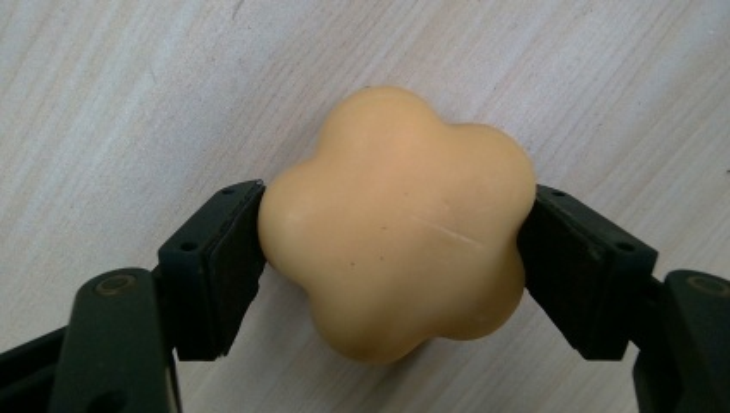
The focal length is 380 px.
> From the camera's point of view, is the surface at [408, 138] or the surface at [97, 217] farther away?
the surface at [97, 217]
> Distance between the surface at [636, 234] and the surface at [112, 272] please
~14.3 centimeters
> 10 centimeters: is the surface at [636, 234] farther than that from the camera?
yes
